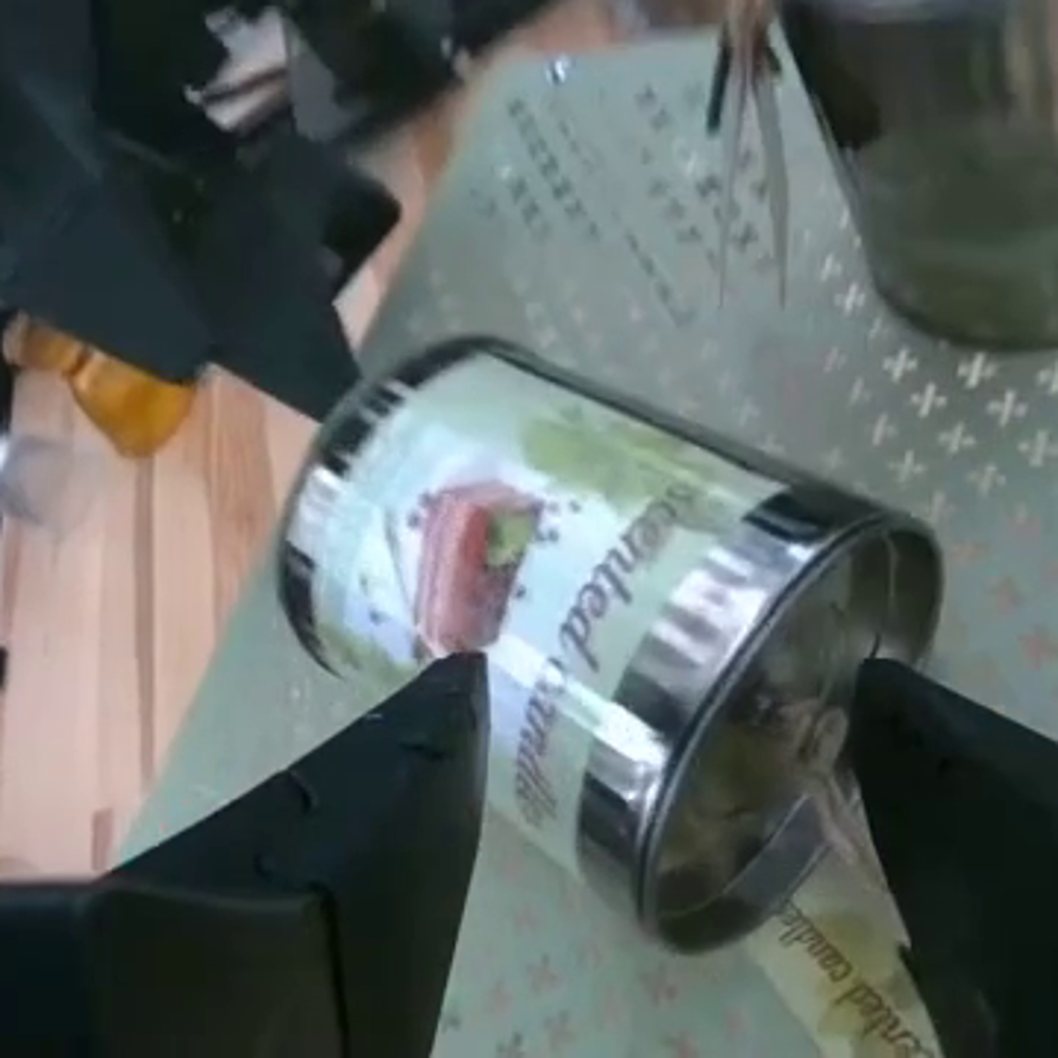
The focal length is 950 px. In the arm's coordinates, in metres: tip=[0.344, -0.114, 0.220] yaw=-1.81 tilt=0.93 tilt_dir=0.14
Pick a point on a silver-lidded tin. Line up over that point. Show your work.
Silver-lidded tin: at (527, 524)
Going straight down, the gripper lands at: (708, 721)
Gap right in the image ~ -0.024 m
Gap up in the image ~ 0.031 m
Image right, in the arm's axes = (cos(yaw), sin(yaw)) = (cos(-1.81), sin(-1.81)) = (-0.237, -0.972)
Image up, in the arm's axes = (-sin(yaw), cos(yaw)) = (0.972, -0.237)
Move = gap right * image right + gap up * image up = -0.024 * (-0.237, -0.972) + 0.031 * (0.972, -0.237) = (0.036, 0.016) m
New position = tip + move = (0.344, -0.114) + (0.036, 0.016) = (0.380, -0.098) m
Length of the move = sqrt(0.036**2 + 0.016**2) = 0.039 m
Lined up before moving (within 0.02 m)? 0.039 >= 0.02, so no
